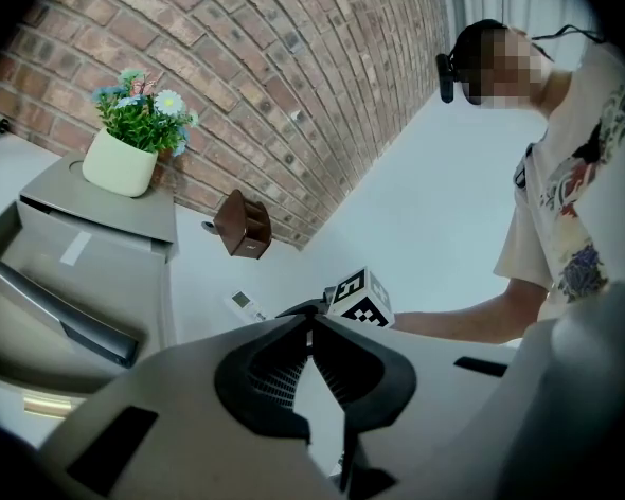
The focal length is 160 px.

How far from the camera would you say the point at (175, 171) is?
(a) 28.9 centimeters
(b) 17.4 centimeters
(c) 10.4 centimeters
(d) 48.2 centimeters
a
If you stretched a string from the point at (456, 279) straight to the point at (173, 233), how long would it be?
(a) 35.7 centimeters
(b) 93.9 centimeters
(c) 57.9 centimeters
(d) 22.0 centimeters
b
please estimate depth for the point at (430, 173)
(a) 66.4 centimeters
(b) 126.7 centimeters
a
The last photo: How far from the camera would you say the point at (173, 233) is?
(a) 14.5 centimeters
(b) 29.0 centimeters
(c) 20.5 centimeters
c
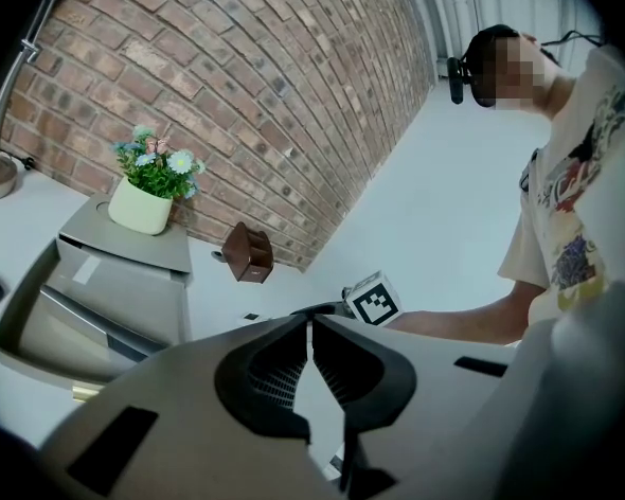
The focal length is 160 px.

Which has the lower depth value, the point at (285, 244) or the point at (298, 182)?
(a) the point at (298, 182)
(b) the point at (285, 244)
a
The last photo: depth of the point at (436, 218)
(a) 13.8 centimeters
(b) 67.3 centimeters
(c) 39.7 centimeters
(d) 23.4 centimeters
b
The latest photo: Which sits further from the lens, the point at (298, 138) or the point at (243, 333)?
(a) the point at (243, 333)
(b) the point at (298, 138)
b
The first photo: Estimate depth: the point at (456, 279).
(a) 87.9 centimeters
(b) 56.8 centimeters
b
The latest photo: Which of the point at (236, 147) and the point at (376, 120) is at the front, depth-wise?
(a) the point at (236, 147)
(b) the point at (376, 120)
a
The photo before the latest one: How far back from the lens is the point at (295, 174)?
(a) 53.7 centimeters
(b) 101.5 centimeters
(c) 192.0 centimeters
a
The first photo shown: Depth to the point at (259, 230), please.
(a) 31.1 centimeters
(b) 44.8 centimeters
b
